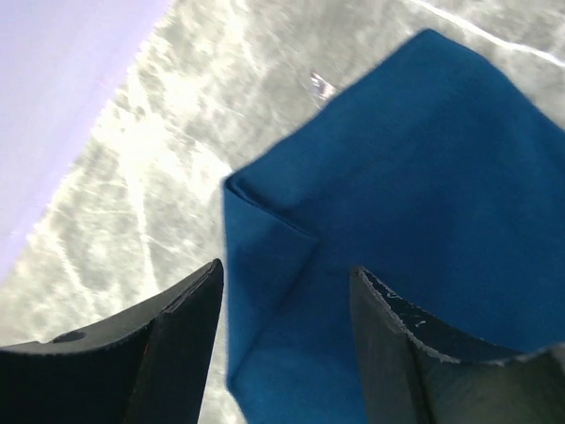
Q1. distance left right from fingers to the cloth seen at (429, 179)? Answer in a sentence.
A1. The off-center distance of the cloth seen at (429, 179) from the gripper centerline is 5.7 cm right.

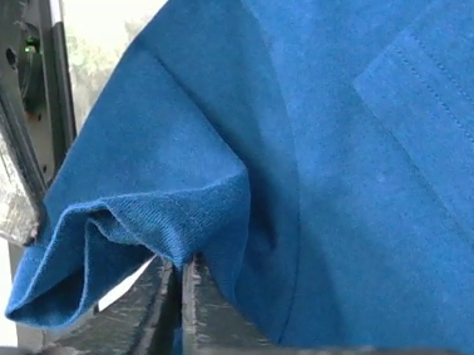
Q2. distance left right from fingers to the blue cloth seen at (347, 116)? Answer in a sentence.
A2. The off-center distance of the blue cloth from the gripper centerline is 6.0 cm right.

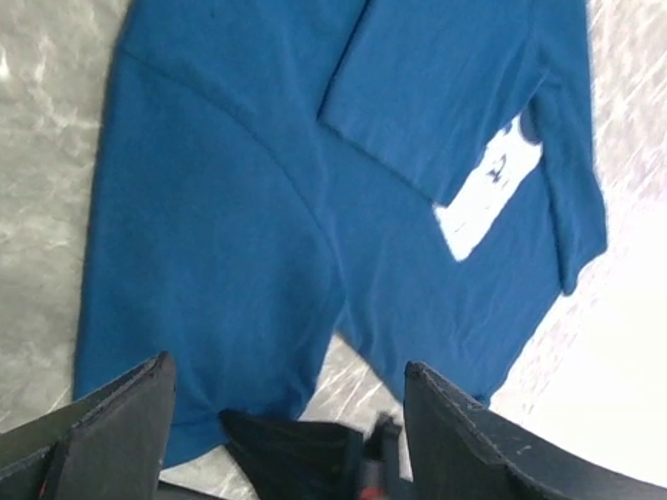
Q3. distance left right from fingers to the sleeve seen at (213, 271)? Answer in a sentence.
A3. The off-center distance of the sleeve seen at (213, 271) from the gripper centerline is 4.4 cm left.

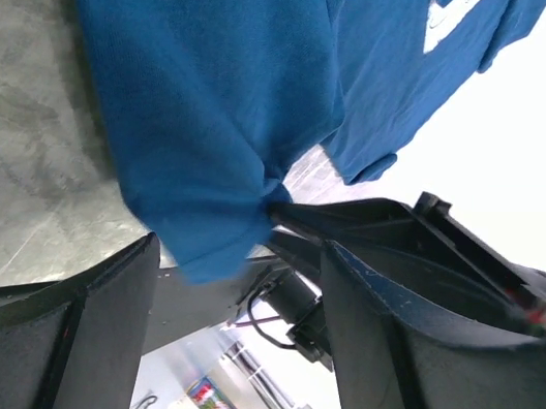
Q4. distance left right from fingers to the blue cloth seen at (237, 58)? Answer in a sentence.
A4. The off-center distance of the blue cloth from the gripper centerline is 0.2 cm left.

